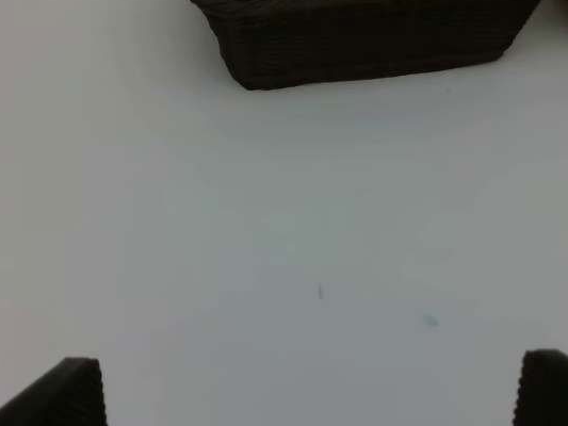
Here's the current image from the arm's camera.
measured depth of point (541, 183) - 490 mm
estimated depth of point (438, 356) - 404 mm
point (483, 58) to point (306, 158) straight line - 185 mm
point (306, 158) depth from viewpoint - 501 mm
